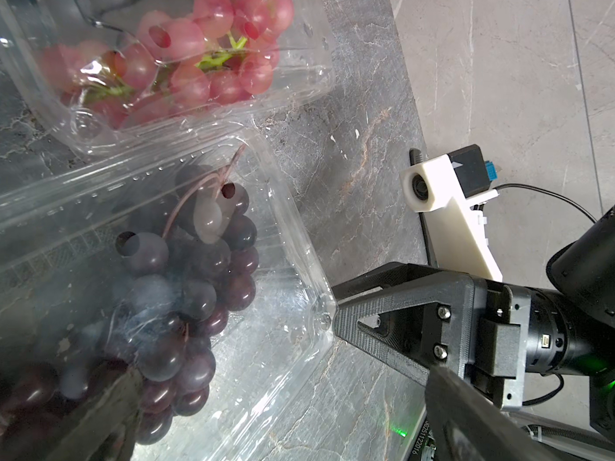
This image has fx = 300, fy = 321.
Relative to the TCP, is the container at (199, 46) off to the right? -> No.
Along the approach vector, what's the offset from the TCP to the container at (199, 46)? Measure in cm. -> 9.5
